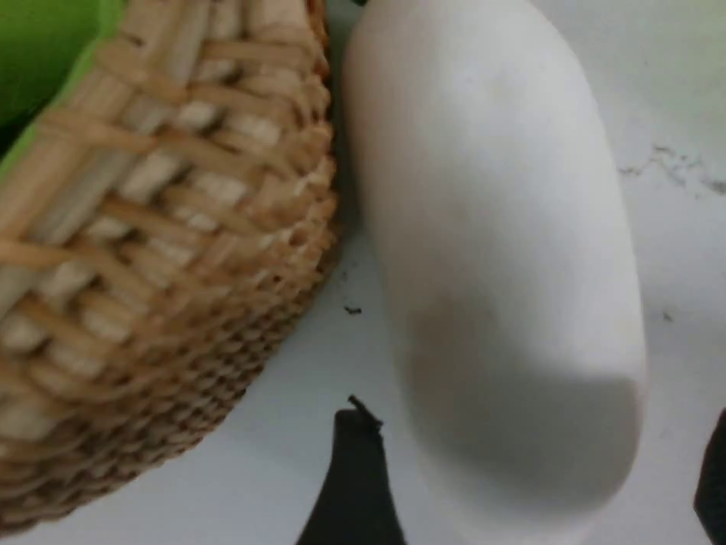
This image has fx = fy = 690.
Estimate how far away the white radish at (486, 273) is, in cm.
12.6
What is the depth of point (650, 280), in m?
0.17
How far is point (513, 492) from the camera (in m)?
0.13
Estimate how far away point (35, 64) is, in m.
0.19
